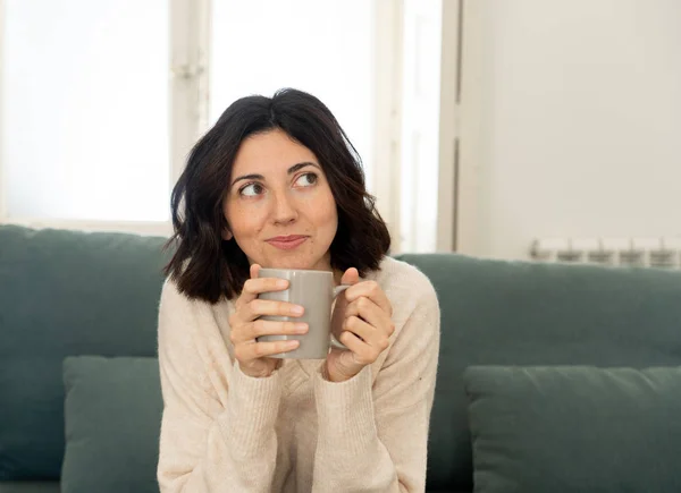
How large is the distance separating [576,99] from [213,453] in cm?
183

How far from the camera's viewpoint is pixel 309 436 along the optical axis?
1176 mm

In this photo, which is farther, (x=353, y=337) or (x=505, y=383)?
(x=505, y=383)

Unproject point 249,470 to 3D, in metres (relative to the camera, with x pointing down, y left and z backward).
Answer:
(0.30, 0.12, -1.01)

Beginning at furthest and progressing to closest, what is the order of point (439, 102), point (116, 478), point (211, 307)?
point (439, 102), point (116, 478), point (211, 307)

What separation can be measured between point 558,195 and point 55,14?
172 cm

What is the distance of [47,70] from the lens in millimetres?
2469

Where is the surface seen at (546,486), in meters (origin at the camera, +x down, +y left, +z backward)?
(0.44, -0.37, -1.39)

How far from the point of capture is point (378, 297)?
35.9 inches

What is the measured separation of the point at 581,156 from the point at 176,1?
1.36 metres

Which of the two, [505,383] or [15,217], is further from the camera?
[15,217]

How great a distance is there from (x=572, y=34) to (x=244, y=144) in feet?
5.60

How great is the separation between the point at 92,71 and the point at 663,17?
1850mm

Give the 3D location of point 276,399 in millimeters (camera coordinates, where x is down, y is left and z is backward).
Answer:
(199, 83, -998)

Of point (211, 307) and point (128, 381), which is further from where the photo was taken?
point (128, 381)

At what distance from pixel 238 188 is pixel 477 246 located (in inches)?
58.6

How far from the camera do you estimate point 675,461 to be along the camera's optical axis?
1.39 meters

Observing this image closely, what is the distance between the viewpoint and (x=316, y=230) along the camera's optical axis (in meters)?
1.02

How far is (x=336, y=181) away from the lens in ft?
3.49

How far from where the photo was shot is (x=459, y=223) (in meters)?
2.34

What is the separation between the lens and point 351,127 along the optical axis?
2488mm

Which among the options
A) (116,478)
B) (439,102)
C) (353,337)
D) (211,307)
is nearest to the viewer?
(353,337)

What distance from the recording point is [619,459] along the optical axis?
4.54ft
